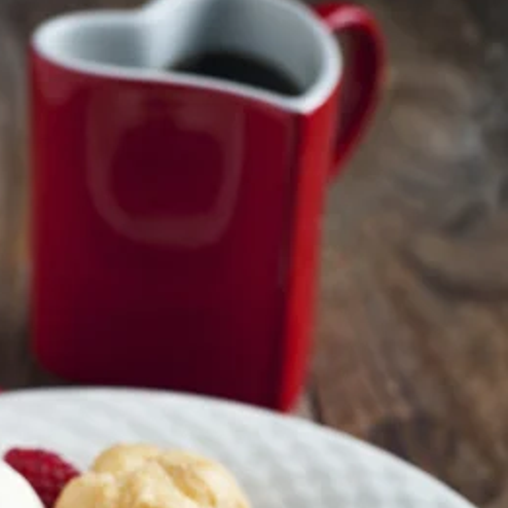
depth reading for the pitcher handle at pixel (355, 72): 23 inches.
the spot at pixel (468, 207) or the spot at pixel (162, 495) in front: The spot at pixel (162, 495).
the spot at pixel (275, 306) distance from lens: 22 inches.
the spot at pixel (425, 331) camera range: 25 inches.
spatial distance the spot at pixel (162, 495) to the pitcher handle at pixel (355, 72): 7 inches.
